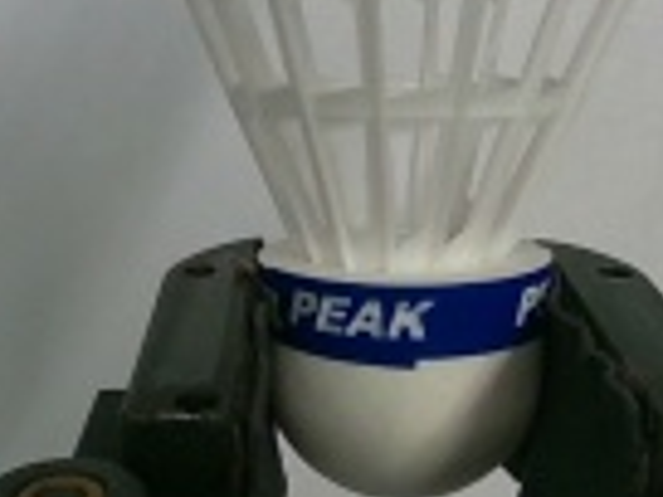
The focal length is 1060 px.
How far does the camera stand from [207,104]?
227 mm

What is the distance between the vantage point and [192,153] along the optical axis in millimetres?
226

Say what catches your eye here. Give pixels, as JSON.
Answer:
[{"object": "white shuttlecock", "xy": [411, 80]}]

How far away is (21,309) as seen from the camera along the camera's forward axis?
0.726 feet

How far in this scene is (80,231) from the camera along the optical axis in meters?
0.22

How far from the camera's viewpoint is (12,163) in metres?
0.22

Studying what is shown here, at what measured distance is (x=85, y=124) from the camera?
226mm

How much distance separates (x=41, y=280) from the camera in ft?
0.73

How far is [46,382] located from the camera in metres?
0.22
